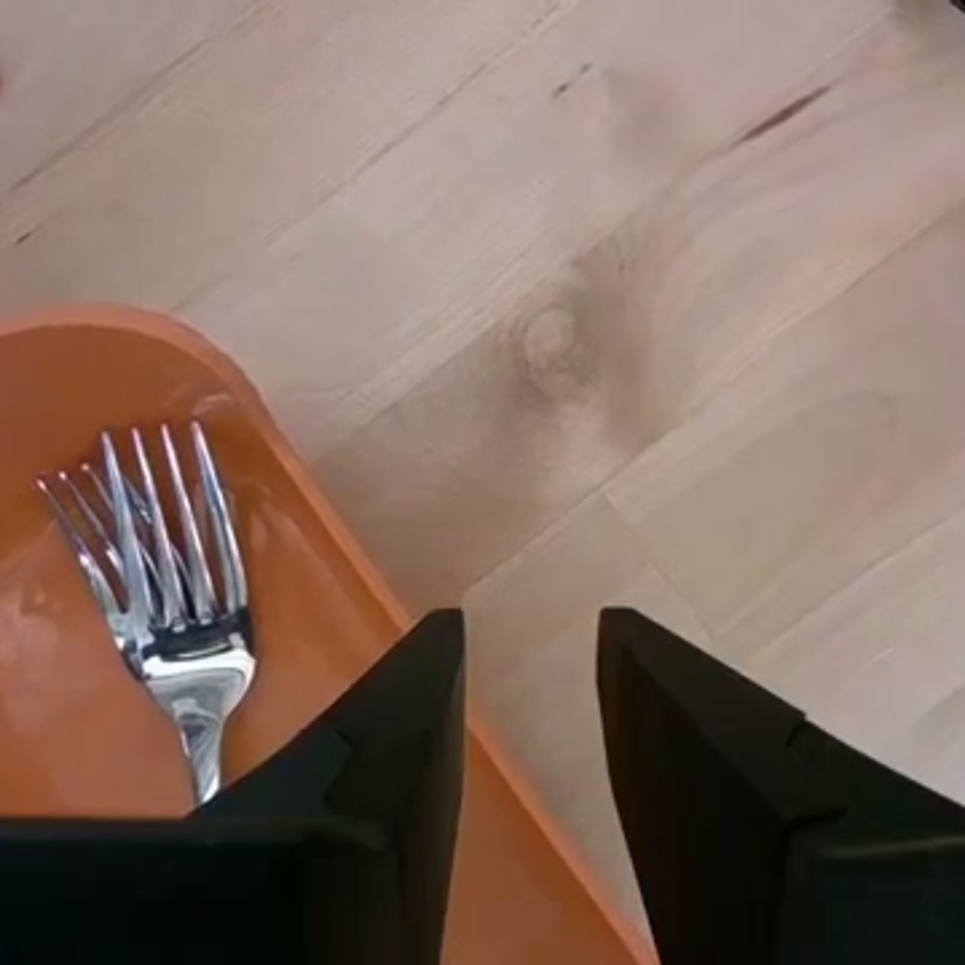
### Someone facing the camera is told to glance toward the silver fork at (162, 580). With 12 o'clock straight ahead, should they glance nearer 3 o'clock or 9 o'clock?
3 o'clock.

### Were the silver fork at (162, 580) exchanged with an item placed at the very middle of the picture, in which direction, right or left, would the item be carried?
Left.

